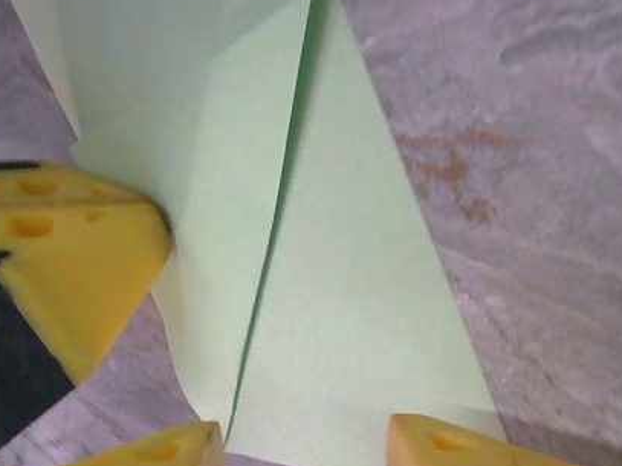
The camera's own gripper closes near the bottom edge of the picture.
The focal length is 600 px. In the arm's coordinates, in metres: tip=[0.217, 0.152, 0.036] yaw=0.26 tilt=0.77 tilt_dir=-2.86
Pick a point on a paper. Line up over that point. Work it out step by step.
Paper: pixel (170, 14)
Going straight down, the gripper lands at: (401, 367)
Gap right in the picture ≈ -0.056 m
Gap up in the picture ≈ 0.058 m
Picture right, in the arm's axes = (cos(yaw), sin(yaw)) = (cos(0.26), sin(0.26)) = (0.966, 0.257)
Picture up, in the arm's axes = (-sin(yaw), cos(yaw)) = (-0.257, 0.966)
Move = gap right * picture right + gap up * picture up = -0.056 * (0.966, 0.257) + 0.058 * (-0.257, 0.966) = (-0.069, 0.042) m
New position = tip + move = (0.217, 0.152) + (-0.069, 0.042) = (0.148, 0.194) m
Length of the move = sqrt((-0.069)^2 + 0.042^2) = 0.081 m
Already lined up (within 0.02 m)? 0.081 >= 0.02, so no
